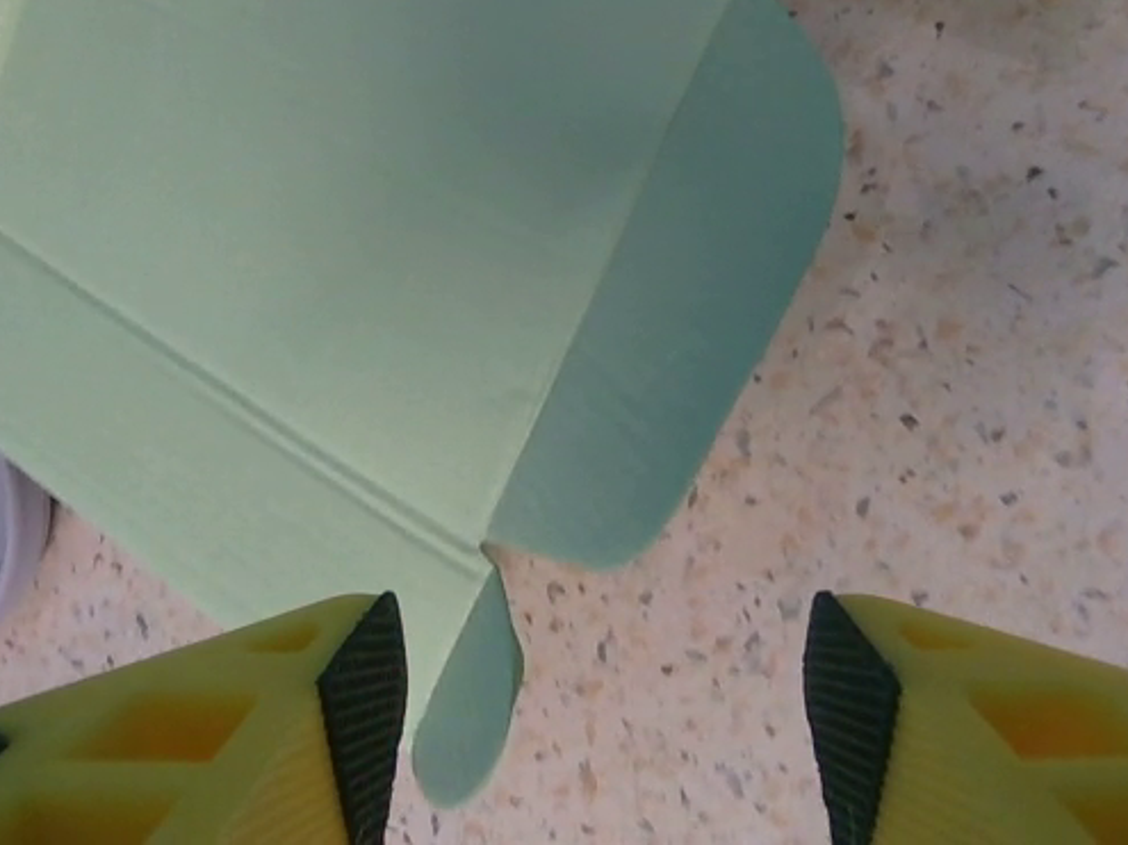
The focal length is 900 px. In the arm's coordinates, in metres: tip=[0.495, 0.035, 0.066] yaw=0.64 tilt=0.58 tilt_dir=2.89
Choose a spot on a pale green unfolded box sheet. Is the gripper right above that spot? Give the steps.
Pale green unfolded box sheet: at (361, 140)
Going straight down, the gripper lands at: (730, 518)
Gap right in the picture ~ -0.061 m
Gap up in the picture ~ 0.063 m
Picture right, in the arm's axes = (cos(yaw), sin(yaw)) = (cos(0.64), sin(0.64)) = (0.802, 0.597)
Picture up, in the arm's axes = (-sin(yaw), cos(yaw)) = (-0.597, 0.802)
Move = gap right * picture right + gap up * picture up = -0.061 * (0.802, 0.597) + 0.063 * (-0.597, 0.802) = (-0.087, 0.014) m
Target = tip + move = (0.495, 0.035) + (-0.087, 0.014) = (0.408, 0.049) m
Distance to move = sqrt((-0.087)**2 + 0.014**2) = 0.088 m
Lined up (within 0.02 m)? 0.088 >= 0.02, so no
